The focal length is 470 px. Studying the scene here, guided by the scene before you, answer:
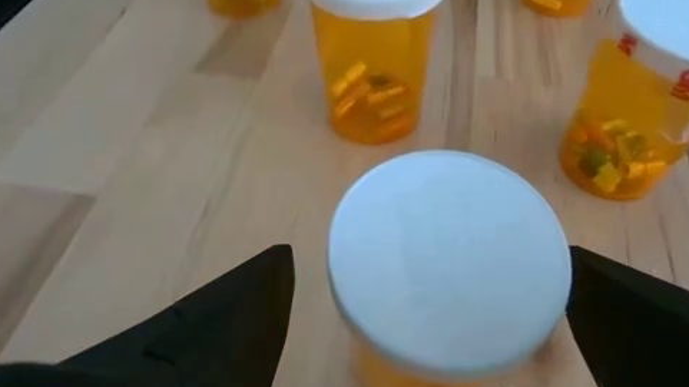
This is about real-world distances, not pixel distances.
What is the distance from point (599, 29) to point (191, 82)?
200 millimetres

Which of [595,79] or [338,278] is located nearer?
[338,278]

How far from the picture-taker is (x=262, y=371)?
0.090 m

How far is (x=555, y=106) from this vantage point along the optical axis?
0.193m

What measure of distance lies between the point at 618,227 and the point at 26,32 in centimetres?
27.7

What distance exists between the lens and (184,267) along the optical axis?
0.518ft

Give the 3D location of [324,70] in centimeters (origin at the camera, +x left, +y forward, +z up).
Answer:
(0.7, 16.9, 4.4)

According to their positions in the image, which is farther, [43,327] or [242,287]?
[43,327]

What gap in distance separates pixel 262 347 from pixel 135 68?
6.81 inches

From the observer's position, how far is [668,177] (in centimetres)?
16.9

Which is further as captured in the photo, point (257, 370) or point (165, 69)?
point (165, 69)

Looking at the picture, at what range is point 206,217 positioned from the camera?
169 mm

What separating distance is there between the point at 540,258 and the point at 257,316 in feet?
0.172

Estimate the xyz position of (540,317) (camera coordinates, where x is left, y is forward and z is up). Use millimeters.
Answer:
(-34, 78, -22)

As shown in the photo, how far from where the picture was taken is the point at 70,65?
220 mm

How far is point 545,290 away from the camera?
8.0cm

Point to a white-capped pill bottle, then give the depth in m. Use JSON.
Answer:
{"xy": [446, 280], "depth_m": 0.080}

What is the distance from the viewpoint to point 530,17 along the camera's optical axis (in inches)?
9.05
